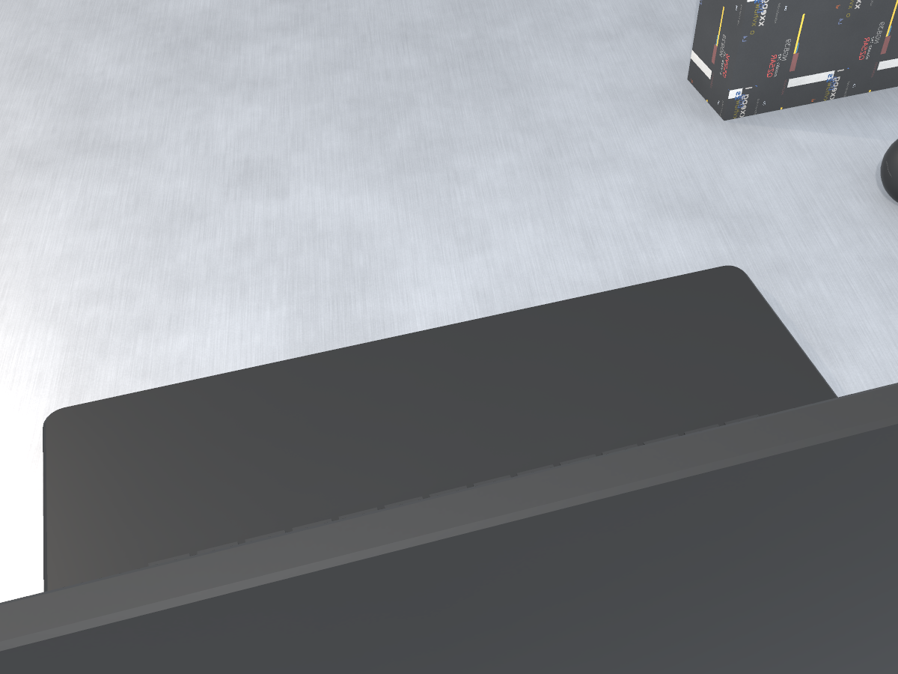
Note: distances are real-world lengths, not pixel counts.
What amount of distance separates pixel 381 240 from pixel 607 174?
14.1 cm

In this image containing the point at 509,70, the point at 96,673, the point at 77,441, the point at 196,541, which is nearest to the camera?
the point at 96,673

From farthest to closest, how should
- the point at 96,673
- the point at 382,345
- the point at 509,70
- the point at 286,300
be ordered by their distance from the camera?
the point at 509,70 → the point at 286,300 → the point at 382,345 → the point at 96,673

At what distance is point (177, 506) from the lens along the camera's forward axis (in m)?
0.42

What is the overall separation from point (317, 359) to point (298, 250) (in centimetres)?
9.6

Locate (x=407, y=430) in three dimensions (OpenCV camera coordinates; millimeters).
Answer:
(-18, 41, 449)

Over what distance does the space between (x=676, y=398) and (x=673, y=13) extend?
377 mm

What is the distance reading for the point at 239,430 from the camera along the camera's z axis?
1.481ft

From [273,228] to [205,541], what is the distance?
8.33 inches

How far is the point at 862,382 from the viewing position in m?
0.48

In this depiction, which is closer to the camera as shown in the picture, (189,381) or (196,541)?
(196,541)

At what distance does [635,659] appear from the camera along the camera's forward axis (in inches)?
9.13

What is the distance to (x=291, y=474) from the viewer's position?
43.4 cm

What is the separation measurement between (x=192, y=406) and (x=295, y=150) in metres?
0.21

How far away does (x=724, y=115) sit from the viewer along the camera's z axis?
63.1cm

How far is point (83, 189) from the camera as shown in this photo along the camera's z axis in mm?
599

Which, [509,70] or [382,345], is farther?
[509,70]

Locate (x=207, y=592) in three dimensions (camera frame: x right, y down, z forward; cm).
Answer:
(-3.7, 3.9, 15.8)

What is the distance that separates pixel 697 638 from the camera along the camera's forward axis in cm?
23.3

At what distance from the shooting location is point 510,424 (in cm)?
45.1

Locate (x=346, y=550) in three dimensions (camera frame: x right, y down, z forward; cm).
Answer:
(-1.6, 3.4, 16.2)

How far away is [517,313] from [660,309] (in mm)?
69

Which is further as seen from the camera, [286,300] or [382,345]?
[286,300]
